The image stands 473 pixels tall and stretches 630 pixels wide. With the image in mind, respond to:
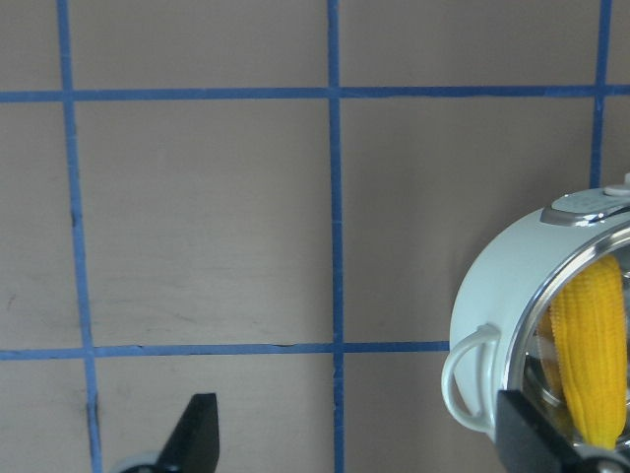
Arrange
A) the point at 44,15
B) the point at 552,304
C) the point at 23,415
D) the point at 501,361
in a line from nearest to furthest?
the point at 501,361
the point at 552,304
the point at 44,15
the point at 23,415

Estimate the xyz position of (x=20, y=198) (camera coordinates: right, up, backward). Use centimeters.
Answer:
(-27.2, 3.4, -41.2)

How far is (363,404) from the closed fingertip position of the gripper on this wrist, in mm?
303

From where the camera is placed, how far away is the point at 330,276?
42.7 centimetres

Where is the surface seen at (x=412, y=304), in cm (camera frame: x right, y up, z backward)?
(8.9, -6.5, -43.2)

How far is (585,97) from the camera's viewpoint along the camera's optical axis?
41.3 cm

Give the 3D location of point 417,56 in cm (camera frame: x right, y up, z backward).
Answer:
(8.8, 16.0, -40.6)

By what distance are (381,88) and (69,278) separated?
33.5 centimetres

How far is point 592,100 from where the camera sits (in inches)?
16.29

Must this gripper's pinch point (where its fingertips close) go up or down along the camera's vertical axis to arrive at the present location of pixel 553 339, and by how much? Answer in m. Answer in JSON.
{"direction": "down", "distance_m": 0.024}

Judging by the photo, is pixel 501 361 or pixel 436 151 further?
pixel 436 151

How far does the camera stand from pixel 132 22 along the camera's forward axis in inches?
15.61

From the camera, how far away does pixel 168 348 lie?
0.432m

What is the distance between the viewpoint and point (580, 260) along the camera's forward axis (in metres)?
0.290

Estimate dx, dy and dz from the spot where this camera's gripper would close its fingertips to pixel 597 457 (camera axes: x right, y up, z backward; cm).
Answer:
(5.3, 0.6, 5.4)

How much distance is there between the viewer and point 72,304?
1.395 ft

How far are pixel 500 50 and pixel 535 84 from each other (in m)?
0.044

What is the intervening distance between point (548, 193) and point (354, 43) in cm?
22.5

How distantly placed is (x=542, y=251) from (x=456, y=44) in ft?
0.685

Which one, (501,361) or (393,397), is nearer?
(501,361)

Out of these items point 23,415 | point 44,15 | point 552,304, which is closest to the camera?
point 552,304

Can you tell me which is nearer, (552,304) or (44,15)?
(552,304)

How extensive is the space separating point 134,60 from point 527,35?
0.349 metres

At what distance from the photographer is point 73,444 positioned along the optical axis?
441 mm

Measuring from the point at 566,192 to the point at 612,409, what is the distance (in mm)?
189

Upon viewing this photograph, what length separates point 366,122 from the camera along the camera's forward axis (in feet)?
1.351

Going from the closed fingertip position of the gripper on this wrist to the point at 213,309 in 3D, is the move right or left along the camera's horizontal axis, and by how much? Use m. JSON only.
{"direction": "left", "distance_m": 0.112}
